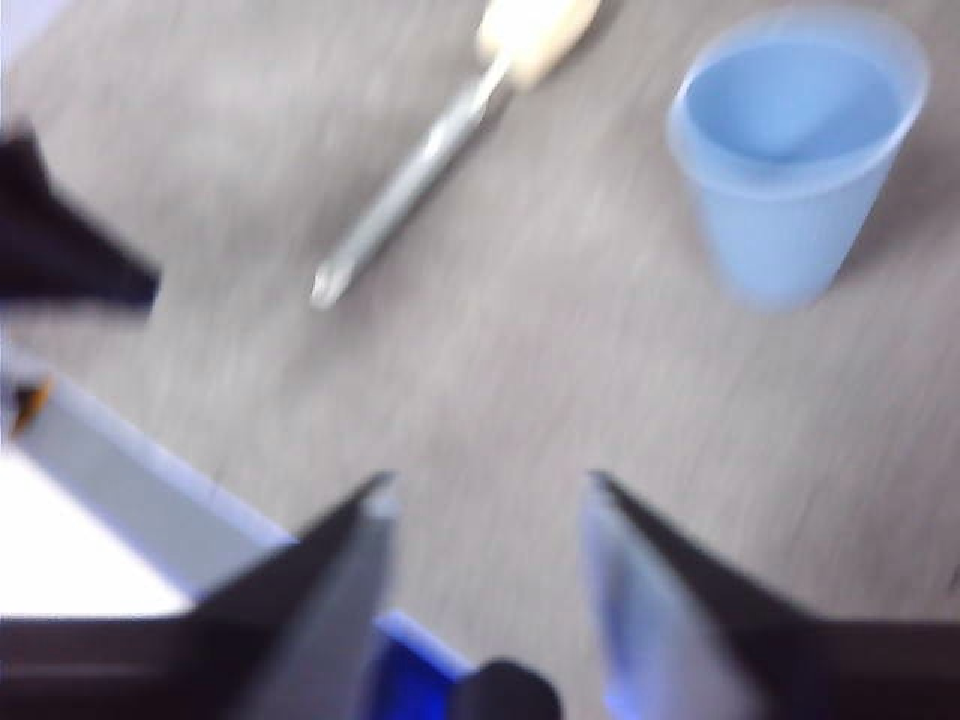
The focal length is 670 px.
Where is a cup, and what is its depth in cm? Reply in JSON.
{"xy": [791, 119], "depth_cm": 30.0}
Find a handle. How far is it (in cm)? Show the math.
Position in the image: (465, 113)
Endpoints: (313, 303), (503, 66)
Size in the image = √((503 − 313)² + (303 − 66)²) = 304 px
Actual size ≈ 19.5 cm
Depth = focal length × actual size ÷ size in the image = 670 × 19.5 ÷ 304 = 43.0 cm
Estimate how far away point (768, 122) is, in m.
0.302
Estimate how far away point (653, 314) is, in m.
0.345
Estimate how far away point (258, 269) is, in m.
0.443
